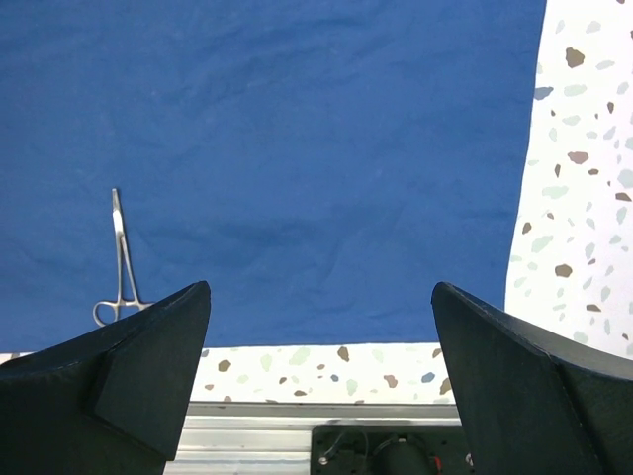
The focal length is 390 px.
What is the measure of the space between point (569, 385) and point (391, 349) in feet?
1.18

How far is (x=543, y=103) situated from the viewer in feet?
1.15

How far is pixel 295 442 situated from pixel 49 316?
0.29m

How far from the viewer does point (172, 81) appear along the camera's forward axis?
32.7cm

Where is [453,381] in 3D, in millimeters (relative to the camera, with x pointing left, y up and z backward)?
(-42, -45, -127)

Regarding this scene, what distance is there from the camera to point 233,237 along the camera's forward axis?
0.36 m

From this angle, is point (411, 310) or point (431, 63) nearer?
point (431, 63)

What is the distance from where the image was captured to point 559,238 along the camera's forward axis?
0.39 m

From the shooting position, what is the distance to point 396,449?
0.42m

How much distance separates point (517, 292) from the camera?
0.40m

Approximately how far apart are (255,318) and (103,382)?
0.32m

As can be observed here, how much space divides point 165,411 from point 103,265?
307mm

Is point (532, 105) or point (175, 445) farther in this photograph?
point (532, 105)

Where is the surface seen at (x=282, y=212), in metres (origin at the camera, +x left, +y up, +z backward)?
(0.039, 0.029, -0.360)

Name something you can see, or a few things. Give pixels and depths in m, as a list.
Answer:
- cloth (297, 148): 0.346 m

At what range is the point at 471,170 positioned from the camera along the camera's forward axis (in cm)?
36.1

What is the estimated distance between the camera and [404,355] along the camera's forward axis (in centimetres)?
41.7

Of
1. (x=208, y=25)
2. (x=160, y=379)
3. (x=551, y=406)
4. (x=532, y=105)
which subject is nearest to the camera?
(x=551, y=406)
